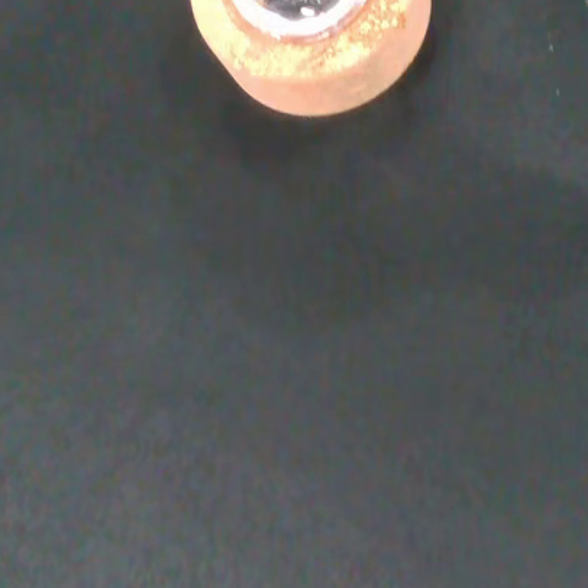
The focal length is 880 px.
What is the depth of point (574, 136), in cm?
29.0
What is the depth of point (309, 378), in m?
0.292
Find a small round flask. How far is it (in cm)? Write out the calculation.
Position in the image: (316, 28)
Endpoints: (191, 1), (423, 36)
Apparent size = sqrt((423 - 191)^2 + (36 - 1)^2) = 235 px
Physical size ≈ 7.9 cm
Distance from the camera = focal length * physical size / apparent size = 880 * 7.9 / 235 = 29.6 cm
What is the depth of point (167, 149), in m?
0.323
